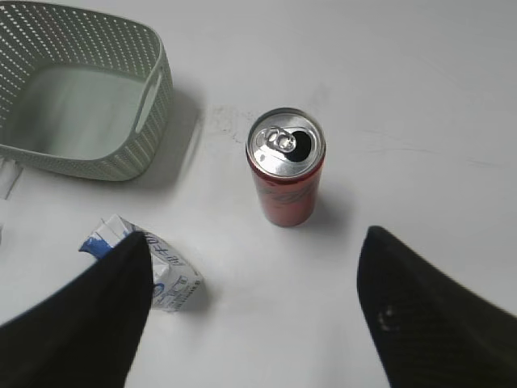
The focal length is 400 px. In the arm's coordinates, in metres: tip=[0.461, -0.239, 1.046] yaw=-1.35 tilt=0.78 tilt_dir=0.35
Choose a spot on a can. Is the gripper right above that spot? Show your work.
Can: pixel (286, 147)
Going straight down, the gripper lands at: (288, 302)
Error right in the image ≈ 0.009 m
Error up in the image ≈ 0.093 m
Image right, in the arm's axes = (cos(yaw), sin(yaw)) = (cos(-1.35), sin(-1.35)) = (0.219, -0.976)
Image up, in the arm's axes = (-sin(yaw), cos(yaw)) = (0.976, 0.219)
Move = error right × image right + error up × image up = 0.009 × (0.219, -0.976) + 0.093 × (0.976, 0.219) = (0.093, 0.012) m
Target = tip + move = (0.461, -0.239) + (0.093, 0.012) = (0.554, -0.227) m
Distance to move = √(0.093² + 0.012²) = 0.094 m
Lined up (within 0.02 m)? 0.094 ≥ 0.02, so no
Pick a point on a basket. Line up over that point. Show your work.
Basket: pixel (86, 81)
Going straight down, the gripper lands at: (288, 302)
Error right in the image ≈ -0.222 m
Error up in the image ≈ 0.250 m
Image right, in the arm's axes = (cos(yaw), sin(yaw)) = (cos(-1.35), sin(-1.35)) = (0.219, -0.976)
Image up, in the arm's axes = (-sin(yaw), cos(yaw)) = (0.976, 0.219)
Move = error right × image right + error up × image up = -0.222 × (0.219, -0.976) + 0.250 × (0.976, 0.219) = (0.195, 0.271) m
Target = tip + move = (0.461, -0.239) + (0.195, 0.271) = (0.656, 0.032) m
Distance to move = √(0.195² + 0.271²) = 0.334 m
Lined up before the move (within 0.02 m)? 0.334 ≥ 0.02, so no
